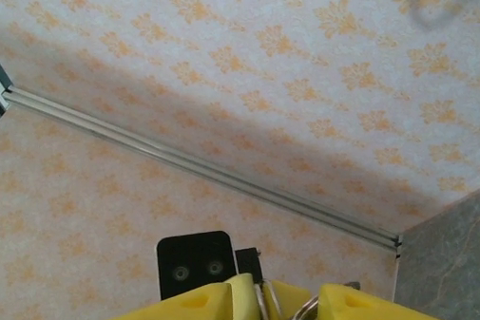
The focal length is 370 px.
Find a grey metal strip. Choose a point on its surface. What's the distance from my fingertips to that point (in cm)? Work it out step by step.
Where the fingertips would meet: pixel (277, 299), depth ≈ 9.3 cm
Grey metal strip: pixel (105, 130), depth ≈ 83.8 cm
Ahead = object depth − fingertip depth = 83.8 − 9.3 = 74.5 cm
Right of the fingertips ≈ -38.5 cm
Down from the fingertips ≈ -10.2 cm
Straight-line distance = √(ahead² + right² + down²) = √(74.5² + (-38.5)² + (-10.2)²) = 84.5 cm
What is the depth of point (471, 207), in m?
0.627
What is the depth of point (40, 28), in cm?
62.8
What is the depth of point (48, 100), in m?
0.829
